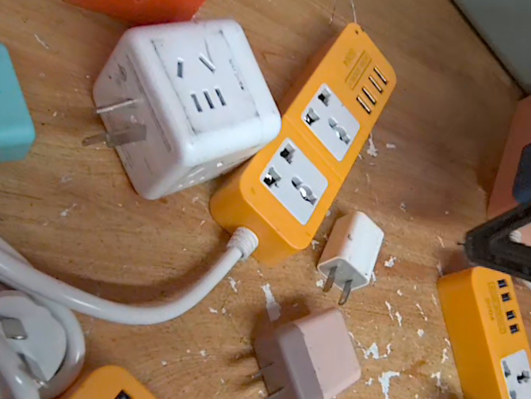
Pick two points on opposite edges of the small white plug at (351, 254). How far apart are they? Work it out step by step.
True size ≈ 4.4 cm
Edges: (340, 288), (365, 213)
Size in the image = √((365 − 340)² + (288 − 213)²) = 79 px
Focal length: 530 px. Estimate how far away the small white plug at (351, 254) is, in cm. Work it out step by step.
Depth = focal length × true size ÷ size in the image = 530 × 4.4 ÷ 79 = 29.5 cm
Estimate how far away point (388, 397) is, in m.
0.33
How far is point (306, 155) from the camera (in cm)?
29.1
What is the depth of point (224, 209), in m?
0.27
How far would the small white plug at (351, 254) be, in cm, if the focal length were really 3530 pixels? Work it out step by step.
Depth = focal length × true size ÷ size in the image = 3530 × 4.4 ÷ 79 = 196.6 cm
